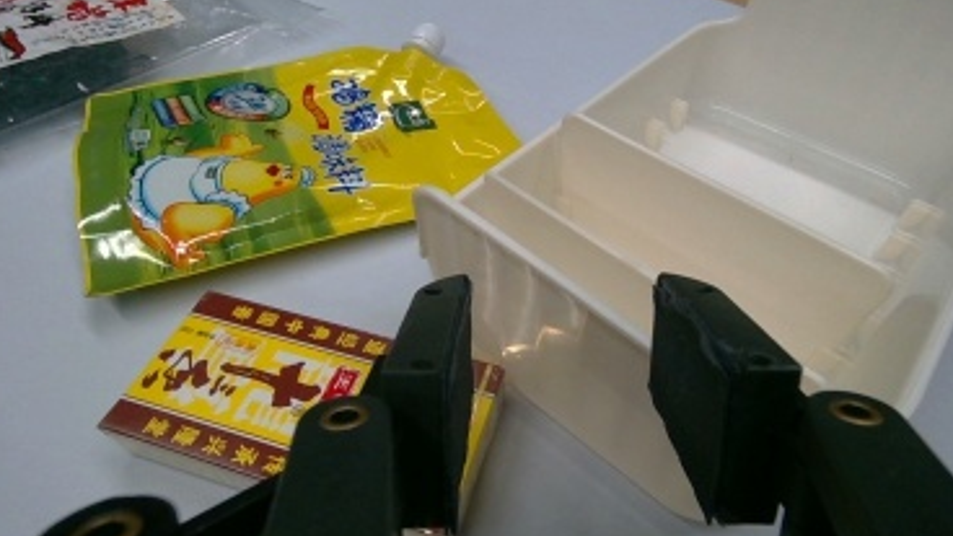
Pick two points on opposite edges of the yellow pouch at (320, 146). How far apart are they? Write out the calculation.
Physical size ≈ 20.3 cm
Edge pixels: (79, 200), (494, 108)
Size in pixels = √((494 - 79)² + (200 - 108)²) = 425 px
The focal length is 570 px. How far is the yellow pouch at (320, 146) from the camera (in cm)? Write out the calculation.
Depth = focal length · physical size / size in pixels = 570 · 20.3 / 425 = 27.2 cm
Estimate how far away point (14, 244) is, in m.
0.258
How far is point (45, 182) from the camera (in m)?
0.285
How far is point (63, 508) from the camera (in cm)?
18.6
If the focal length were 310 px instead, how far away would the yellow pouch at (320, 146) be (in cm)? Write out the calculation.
Depth = focal length · physical size / size in pixels = 310 · 20.3 / 425 = 14.8 cm
